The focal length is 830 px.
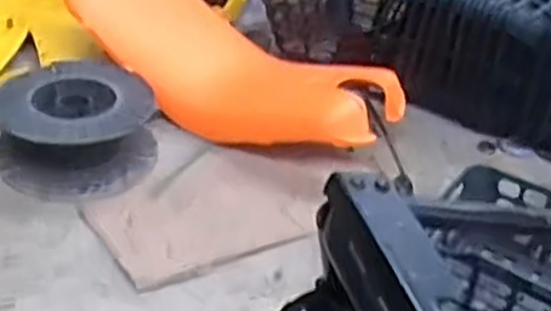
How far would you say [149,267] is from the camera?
1.207 m

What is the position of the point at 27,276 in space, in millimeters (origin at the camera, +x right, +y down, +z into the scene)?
(-347, 169, 1158)

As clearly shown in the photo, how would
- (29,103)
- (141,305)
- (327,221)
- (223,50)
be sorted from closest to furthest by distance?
(327,221) → (141,305) → (29,103) → (223,50)

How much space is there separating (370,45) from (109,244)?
0.677 meters

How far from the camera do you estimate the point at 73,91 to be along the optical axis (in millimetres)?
1374

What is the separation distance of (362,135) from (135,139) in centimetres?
38.1

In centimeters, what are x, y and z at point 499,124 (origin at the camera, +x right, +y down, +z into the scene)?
(42.3, -5.9, 157.4)

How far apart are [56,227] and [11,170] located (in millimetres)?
158

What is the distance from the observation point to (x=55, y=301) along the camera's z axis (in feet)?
3.690

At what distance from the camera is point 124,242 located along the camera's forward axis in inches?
48.91

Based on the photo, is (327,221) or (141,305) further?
(141,305)

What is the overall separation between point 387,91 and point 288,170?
240 mm

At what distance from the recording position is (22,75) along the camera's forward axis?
138.4 centimetres

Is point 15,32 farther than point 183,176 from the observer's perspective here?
Yes

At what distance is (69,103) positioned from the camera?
1353mm

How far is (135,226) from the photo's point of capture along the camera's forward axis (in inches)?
50.35

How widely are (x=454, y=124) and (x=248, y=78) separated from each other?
0.401 m

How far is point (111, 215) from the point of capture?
50.54 inches

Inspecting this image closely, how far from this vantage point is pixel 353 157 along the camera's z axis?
4.860 ft

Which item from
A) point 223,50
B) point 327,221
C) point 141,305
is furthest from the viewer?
point 223,50

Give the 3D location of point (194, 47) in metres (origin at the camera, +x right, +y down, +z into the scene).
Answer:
(-0.161, -0.214, 1.653)

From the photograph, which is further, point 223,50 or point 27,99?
point 223,50

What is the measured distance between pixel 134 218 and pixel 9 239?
18.9 centimetres
